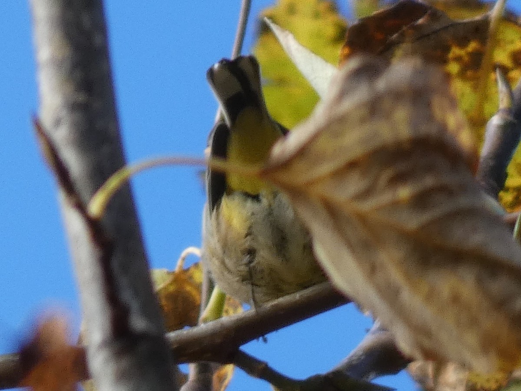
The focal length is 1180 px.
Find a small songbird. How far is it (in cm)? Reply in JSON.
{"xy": [246, 203], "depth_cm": 51.2}
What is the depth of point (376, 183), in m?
0.26
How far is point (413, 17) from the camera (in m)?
0.40
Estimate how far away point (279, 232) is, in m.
0.50
